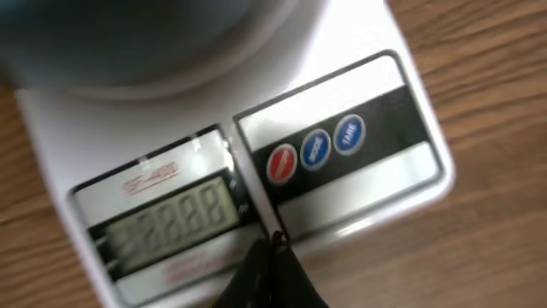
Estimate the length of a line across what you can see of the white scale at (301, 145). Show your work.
Actual size ≈ 15.2 cm
Opposite edges: (59, 215), (420, 82)
Apparent size = √((420 - 59)² + (215 - 82)²) = 385 px
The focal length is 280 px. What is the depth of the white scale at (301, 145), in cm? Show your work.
Distance from the camera = focal length · actual size / apparent size = 280 · 15.2 / 385 = 11.1 cm
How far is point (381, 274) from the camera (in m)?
0.121
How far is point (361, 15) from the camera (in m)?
0.107
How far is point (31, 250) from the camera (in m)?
0.133
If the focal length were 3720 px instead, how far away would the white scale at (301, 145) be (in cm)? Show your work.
Distance from the camera = focal length · actual size / apparent size = 3720 · 15.2 / 385 = 146.9 cm
